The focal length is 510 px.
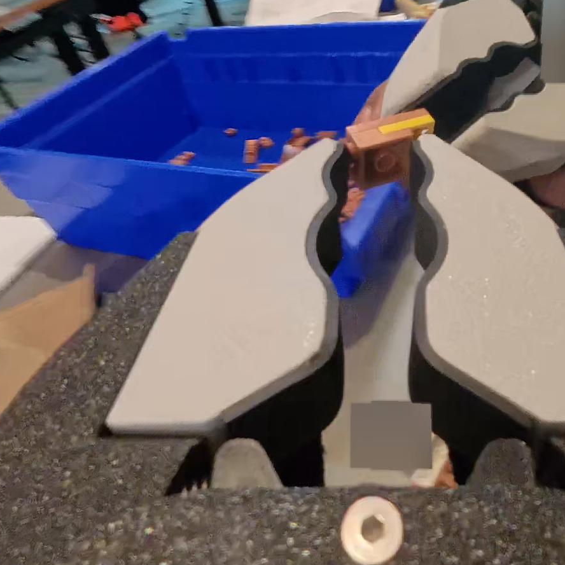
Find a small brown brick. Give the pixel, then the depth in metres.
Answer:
(380, 165), 0.134 metres

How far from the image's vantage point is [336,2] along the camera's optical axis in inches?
26.94

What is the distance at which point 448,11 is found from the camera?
0.507 feet

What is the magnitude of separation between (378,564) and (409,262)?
0.288m

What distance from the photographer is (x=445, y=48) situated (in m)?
0.143

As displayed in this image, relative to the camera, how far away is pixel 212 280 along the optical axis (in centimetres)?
8.9

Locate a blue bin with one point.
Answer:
(85,154)

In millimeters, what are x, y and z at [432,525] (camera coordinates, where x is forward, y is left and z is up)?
(54, -15, -23)

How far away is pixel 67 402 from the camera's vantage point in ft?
0.249

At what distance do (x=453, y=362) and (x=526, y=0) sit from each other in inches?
7.16

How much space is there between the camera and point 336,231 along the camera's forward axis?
105 mm

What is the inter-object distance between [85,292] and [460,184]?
1.043 ft

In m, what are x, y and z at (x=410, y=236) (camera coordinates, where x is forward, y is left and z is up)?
(0.346, -0.089, 0.032)

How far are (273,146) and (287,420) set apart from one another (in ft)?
1.415

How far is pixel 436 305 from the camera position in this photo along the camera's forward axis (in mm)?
78

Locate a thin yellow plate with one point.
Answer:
(413,123)

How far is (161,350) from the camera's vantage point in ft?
0.262
